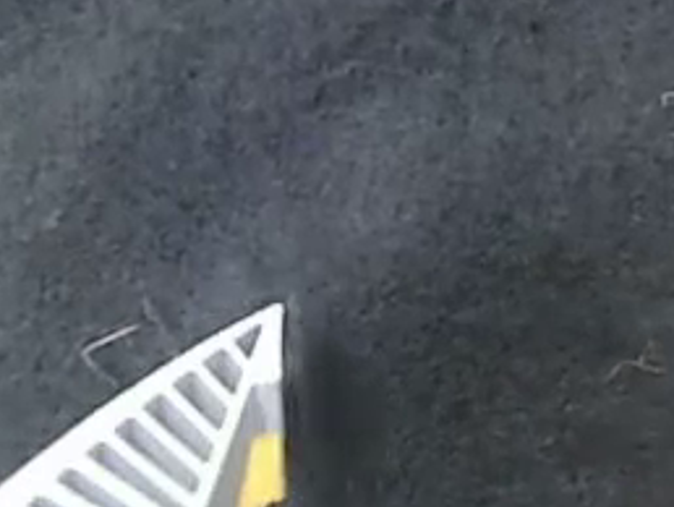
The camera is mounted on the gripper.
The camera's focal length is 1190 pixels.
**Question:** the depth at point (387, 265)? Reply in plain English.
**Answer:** Point (387, 265) has a depth from the camera of 12.6 centimeters.

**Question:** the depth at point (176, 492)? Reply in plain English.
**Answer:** Point (176, 492) has a depth from the camera of 10.1 centimeters.

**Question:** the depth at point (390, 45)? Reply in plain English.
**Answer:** Point (390, 45) has a depth from the camera of 12.2 centimeters.

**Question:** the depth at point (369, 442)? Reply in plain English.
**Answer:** Point (369, 442) has a depth from the camera of 13.0 centimeters.

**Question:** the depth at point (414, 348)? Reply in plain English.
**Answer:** Point (414, 348) has a depth from the camera of 12.8 centimeters.

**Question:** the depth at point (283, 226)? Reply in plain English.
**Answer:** Point (283, 226) has a depth from the camera of 12.6 centimeters.

